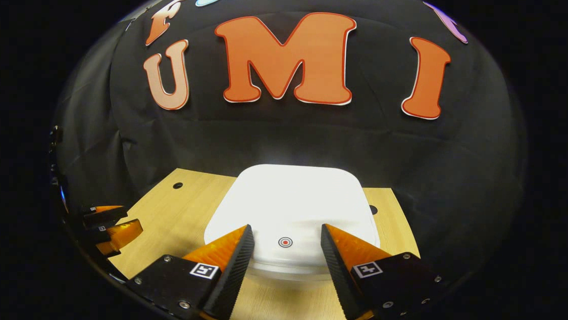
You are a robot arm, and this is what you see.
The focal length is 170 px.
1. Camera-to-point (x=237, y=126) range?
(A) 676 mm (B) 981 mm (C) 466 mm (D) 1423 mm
(C)
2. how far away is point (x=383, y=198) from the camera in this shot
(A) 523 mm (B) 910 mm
(A)
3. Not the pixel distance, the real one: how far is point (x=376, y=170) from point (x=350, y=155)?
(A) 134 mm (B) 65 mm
(A)
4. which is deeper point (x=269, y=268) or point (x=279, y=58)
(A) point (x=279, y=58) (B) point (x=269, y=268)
(A)
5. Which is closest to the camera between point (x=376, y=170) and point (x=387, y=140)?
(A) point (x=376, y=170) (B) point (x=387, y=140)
(B)
